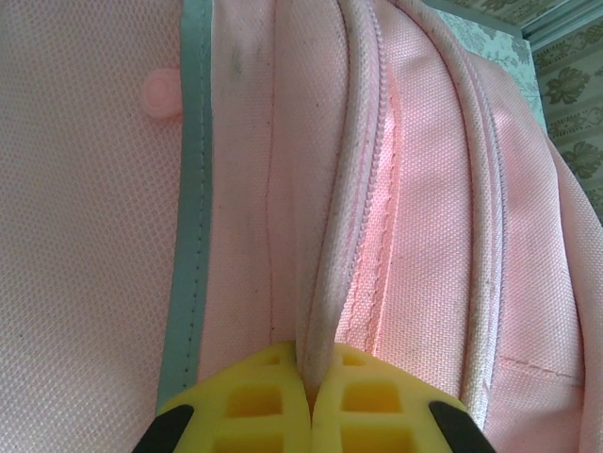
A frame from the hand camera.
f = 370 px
<question>Could you work out the distance between the spot at pixel <92, 106> and the round pink stud at pixel <161, 92>? (Unit: cm)</question>
<answer>2.1</answer>
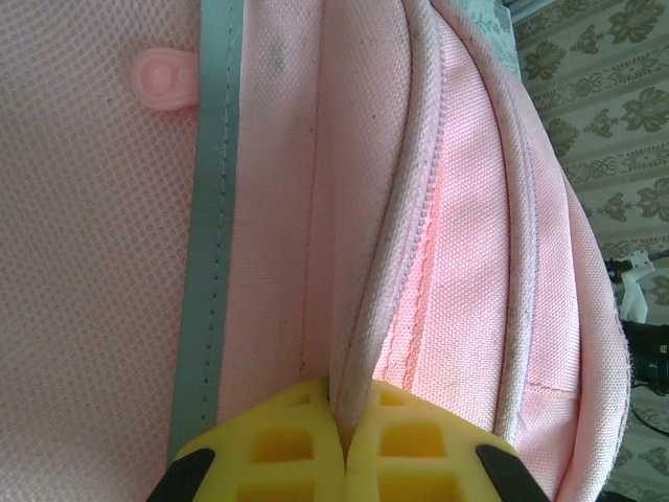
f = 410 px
<question>Could you work out the distance between the bag at pixel <470, 209> and the spot at pixel <459, 217>? (Unit: cm)</question>
<answer>0.4</answer>
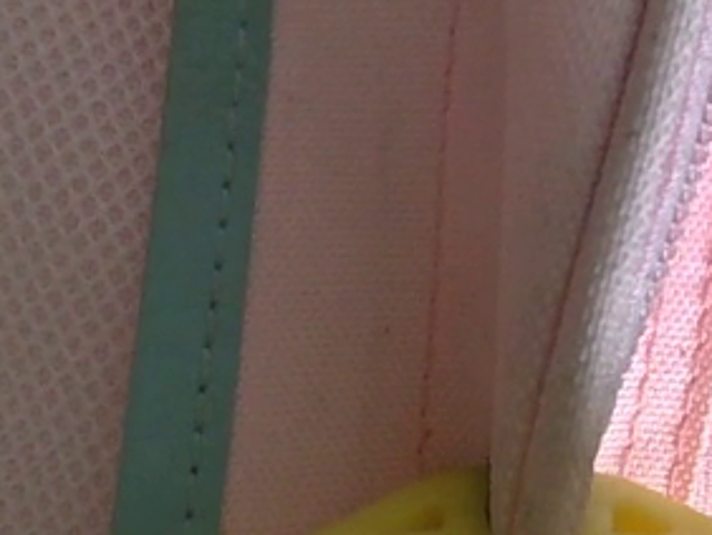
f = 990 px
<question>Could you work out the distance between the spot at pixel <392, 172> and the spot at pixel <508, 480>? (Unit: cm)</question>
<answer>3.4</answer>
